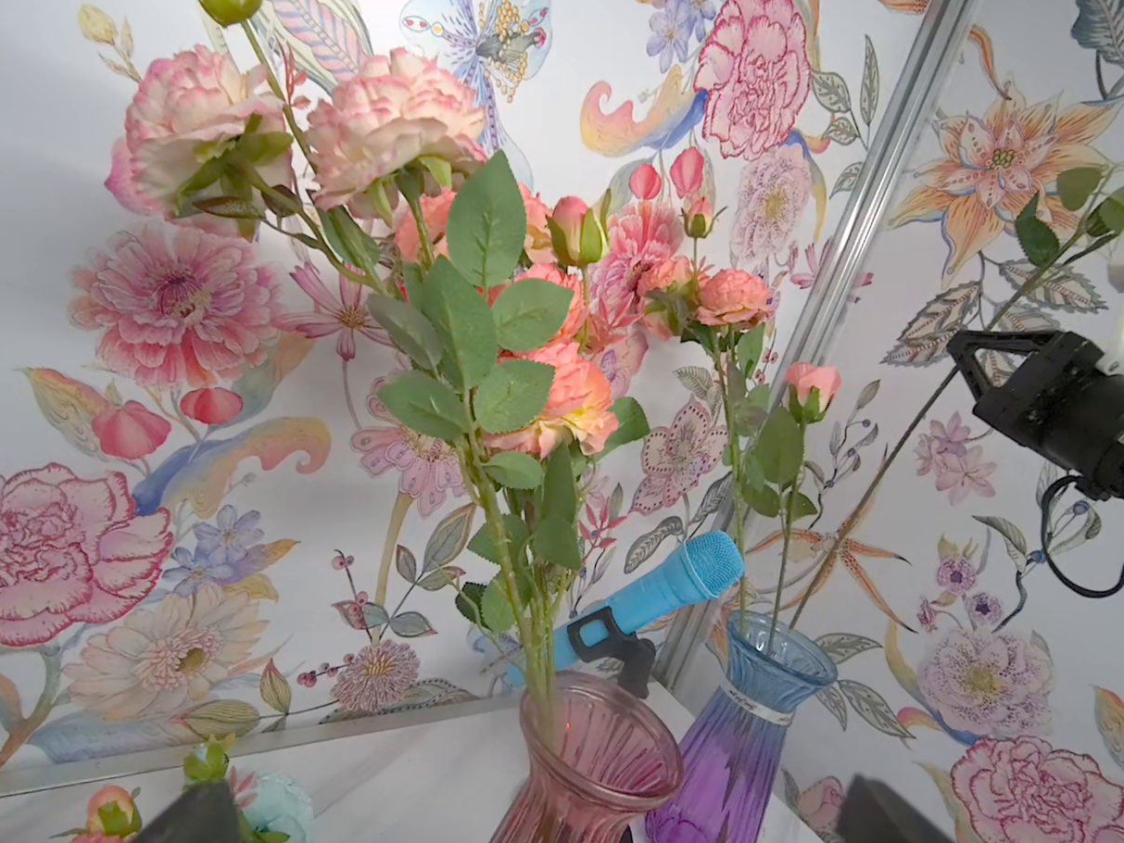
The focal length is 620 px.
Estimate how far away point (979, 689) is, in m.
0.655
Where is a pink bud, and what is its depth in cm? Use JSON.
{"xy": [688, 169], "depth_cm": 62.6}
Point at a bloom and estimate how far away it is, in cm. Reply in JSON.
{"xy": [27, 556], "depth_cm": 42.1}
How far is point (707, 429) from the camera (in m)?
0.799
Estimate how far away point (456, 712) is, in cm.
68.2
